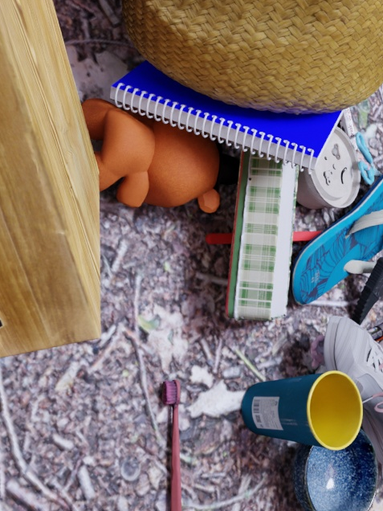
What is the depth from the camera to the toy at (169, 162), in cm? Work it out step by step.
Opposite edges: (85, 122), (236, 179)
Actual size across the view ≈ 16.4 cm
Size in the image = √((236 − 85)² + (179 − 122)²) = 161 px
Focal length ≈ 740 px
Depth = focal length × actual size / size in the image = 740 × 16.4 / 161 = 75.4 cm
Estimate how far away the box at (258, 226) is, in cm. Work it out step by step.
Opposite edges: (270, 159), (255, 320)
Actual size across the view ≈ 17.5 cm
Size in the image = √((270 − 255)² + (320 − 159)²) = 162 px
Depth = focal length × actual size / size in the image = 740 × 17.5 / 162 = 79.9 cm
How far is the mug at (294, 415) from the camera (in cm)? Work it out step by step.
Opposite edges: (243, 394), (362, 419)
Actual size across the view ≈ 13.0 cm
Size in the image = √((362 − 243)² + (419 − 394)²) = 122 px
Depth = focal length × actual size / size in the image = 740 × 13.0 / 122 = 78.9 cm
